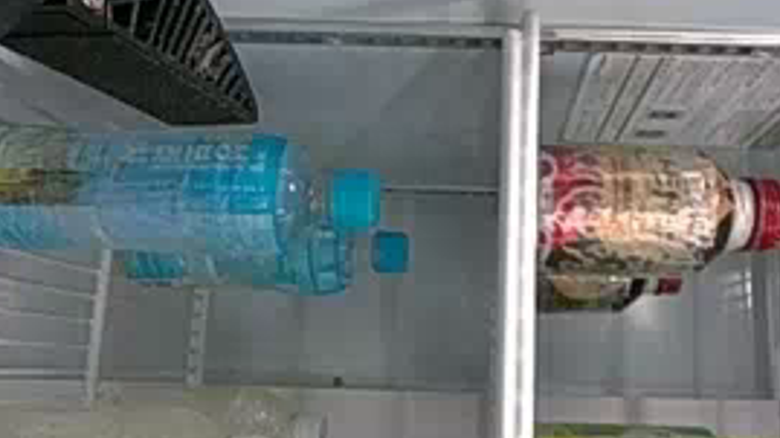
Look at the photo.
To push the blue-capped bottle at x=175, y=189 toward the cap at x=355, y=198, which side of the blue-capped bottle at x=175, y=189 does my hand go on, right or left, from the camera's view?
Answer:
Left
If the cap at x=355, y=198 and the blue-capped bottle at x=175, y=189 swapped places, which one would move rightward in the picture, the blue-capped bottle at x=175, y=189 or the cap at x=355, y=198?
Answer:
The blue-capped bottle
